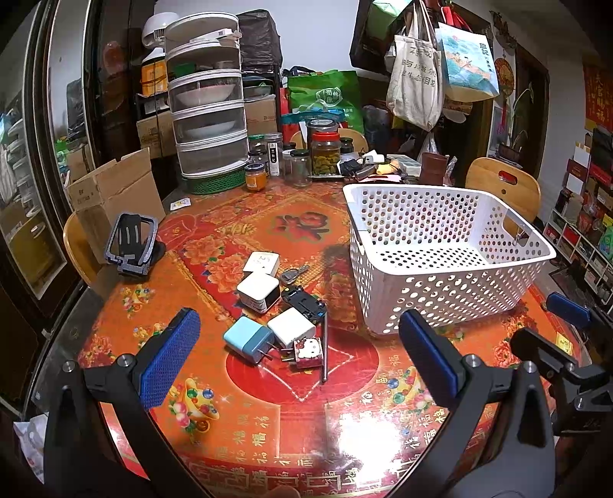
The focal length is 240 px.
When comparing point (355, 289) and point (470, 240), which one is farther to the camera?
point (470, 240)

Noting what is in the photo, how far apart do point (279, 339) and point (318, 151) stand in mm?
620

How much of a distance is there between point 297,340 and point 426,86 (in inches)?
39.91

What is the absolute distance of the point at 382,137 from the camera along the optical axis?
121.8 centimetres

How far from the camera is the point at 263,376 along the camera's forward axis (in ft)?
0.80

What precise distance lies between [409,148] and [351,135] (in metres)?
0.31

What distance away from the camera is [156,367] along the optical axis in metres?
0.07

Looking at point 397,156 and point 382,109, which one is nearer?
point 397,156

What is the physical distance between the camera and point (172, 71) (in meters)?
0.51

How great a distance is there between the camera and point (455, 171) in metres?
1.00

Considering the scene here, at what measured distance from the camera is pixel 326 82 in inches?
40.29

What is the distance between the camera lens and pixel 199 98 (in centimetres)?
55.4

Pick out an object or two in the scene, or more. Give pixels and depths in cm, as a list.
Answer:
- blue charger (247, 339): 25.0 cm
- key (293, 274): 37.9 cm
- cardboard box (115, 195): 37.2 cm
- black clip-like gadget (305, 303): 30.5 cm
- tiered food cover (209, 115): 60.0 cm
- black phone stand (132, 245): 38.1 cm

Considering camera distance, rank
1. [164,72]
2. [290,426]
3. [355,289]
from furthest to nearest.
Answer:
[164,72] > [355,289] > [290,426]

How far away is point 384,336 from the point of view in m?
0.28

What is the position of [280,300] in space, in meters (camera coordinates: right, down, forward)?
(-0.029, 0.089, 0.345)

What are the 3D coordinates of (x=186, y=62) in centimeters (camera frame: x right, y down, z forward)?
(-35.0, -55.5, 50.9)

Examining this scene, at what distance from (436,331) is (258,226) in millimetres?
416
